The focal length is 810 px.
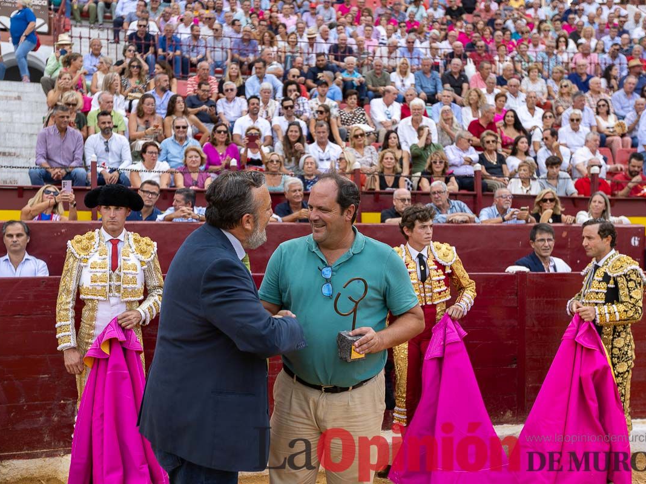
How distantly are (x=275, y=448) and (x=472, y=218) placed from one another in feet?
15.1

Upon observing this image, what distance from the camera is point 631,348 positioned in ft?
15.8

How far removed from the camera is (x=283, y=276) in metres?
3.02

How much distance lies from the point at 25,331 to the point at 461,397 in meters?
2.50

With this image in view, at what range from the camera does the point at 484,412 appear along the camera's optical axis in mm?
4576

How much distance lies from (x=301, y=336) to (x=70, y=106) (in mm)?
6349

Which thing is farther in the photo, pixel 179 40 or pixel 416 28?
pixel 416 28

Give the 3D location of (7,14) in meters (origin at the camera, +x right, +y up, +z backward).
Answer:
(-4.67, 3.38, -11.93)

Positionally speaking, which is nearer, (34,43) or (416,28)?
(34,43)

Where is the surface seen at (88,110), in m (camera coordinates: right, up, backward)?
(-2.60, 1.46, -8.93)

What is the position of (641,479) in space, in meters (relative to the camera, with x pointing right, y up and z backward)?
(1.88, -1.41, -4.79)

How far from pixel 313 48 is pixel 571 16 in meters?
6.02

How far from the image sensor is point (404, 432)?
476 cm

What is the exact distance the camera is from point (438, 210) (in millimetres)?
7319

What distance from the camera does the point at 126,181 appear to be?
290 inches

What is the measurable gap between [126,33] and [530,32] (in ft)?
24.4

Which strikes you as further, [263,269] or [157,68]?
[157,68]

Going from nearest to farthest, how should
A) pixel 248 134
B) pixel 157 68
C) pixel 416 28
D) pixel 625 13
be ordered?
pixel 248 134 < pixel 157 68 < pixel 416 28 < pixel 625 13

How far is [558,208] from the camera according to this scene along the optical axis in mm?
7424

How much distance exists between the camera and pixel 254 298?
2.54 metres

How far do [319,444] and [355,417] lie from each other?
0.56 ft

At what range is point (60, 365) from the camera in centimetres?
464

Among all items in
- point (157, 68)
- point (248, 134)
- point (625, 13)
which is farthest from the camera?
point (625, 13)
